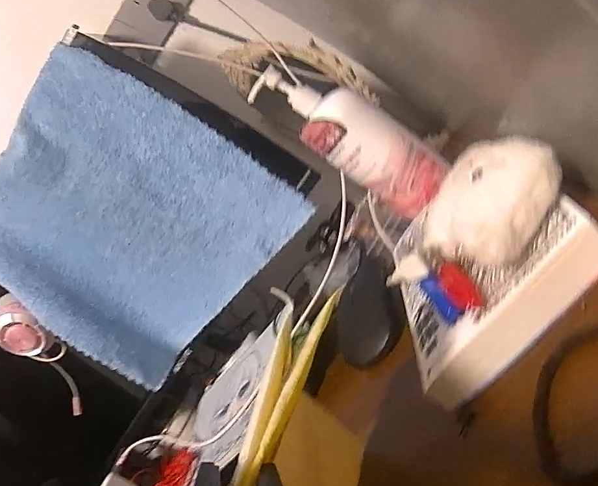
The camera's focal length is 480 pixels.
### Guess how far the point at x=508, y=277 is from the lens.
The point at x=508, y=277 sits about 22.6 cm away.

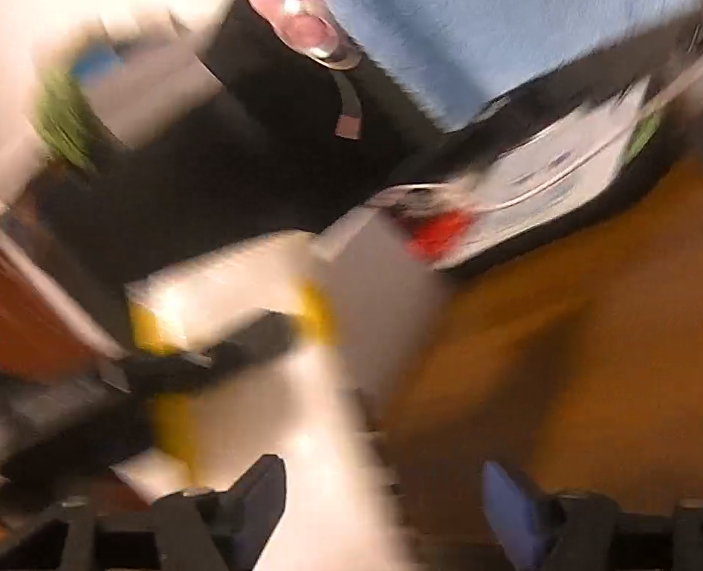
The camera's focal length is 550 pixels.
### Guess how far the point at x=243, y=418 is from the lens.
The point at x=243, y=418 sits about 21.2 cm away.

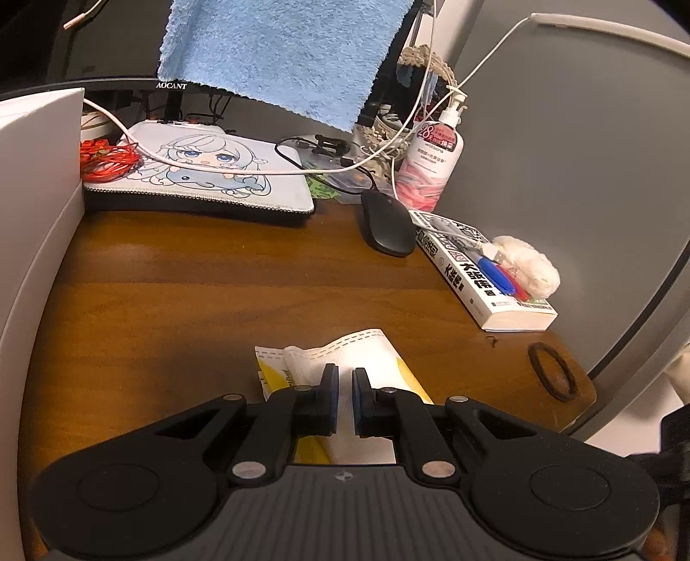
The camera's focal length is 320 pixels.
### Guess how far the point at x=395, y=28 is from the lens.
The point at x=395, y=28 sits about 33.7 cm away.

